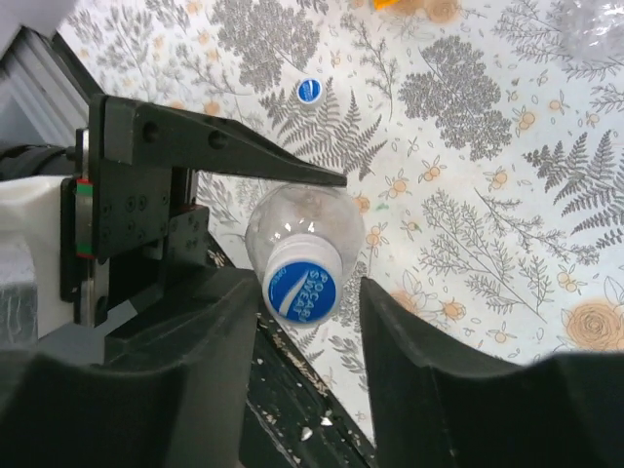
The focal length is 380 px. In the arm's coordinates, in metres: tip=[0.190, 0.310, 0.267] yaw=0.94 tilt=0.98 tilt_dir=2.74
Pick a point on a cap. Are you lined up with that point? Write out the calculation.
Cap: pixel (302, 288)
Spot straight below the gripper: (308, 287)
Error right in the image ~ 0.002 m
Error up in the image ~ 0.000 m
Image right, in the arm's axes = (cos(yaw), sin(yaw)) = (cos(0.94), sin(0.94)) = (0.590, 0.808)
Image up, in the arm's axes = (-sin(yaw), cos(yaw)) = (-0.808, 0.590)
Move = error right * image right + error up * image up = 0.002 * (0.590, 0.808) + 0.000 * (-0.808, 0.590) = (0.001, 0.002) m
New position = tip + move = (0.190, 0.310) + (0.001, 0.002) = (0.191, 0.312) m
Distance to move = sqrt(0.001**2 + 0.002**2) = 0.002 m
Lined up (within 0.02 m)? 0.002 < 0.02, so yes
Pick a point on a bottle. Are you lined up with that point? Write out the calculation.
Bottle: pixel (304, 236)
Spot straight below the gripper: (308, 287)
Error right in the image ~ -0.003 m
Error up in the image ~ 0.020 m
Image right, in the arm's axes = (cos(yaw), sin(yaw)) = (cos(0.94), sin(0.94)) = (0.590, 0.808)
Image up, in the arm's axes = (-sin(yaw), cos(yaw)) = (-0.808, 0.590)
Move = error right * image right + error up * image up = -0.003 * (0.590, 0.808) + 0.020 * (-0.808, 0.590) = (-0.018, 0.009) m
New position = tip + move = (0.190, 0.310) + (-0.018, 0.009) = (0.172, 0.319) m
Distance to move = sqrt((-0.018)**2 + 0.009**2) = 0.02012 m
Lined up (within 0.02 m)? 0.02012 >= 0.02, so no
